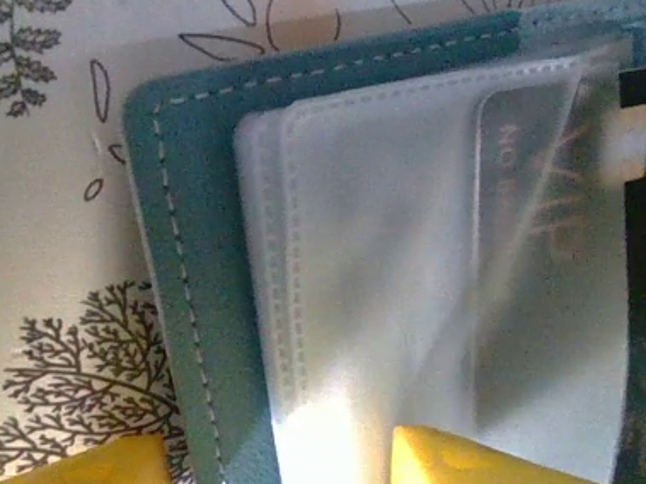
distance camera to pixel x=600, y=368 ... 11.9 cm
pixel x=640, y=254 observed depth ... 11.5 cm
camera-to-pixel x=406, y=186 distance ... 8.7 cm
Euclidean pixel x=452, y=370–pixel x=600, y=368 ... 3.4 cm
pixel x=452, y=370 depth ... 10.1 cm
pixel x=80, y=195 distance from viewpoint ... 7.7 cm
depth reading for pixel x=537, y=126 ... 9.5 cm
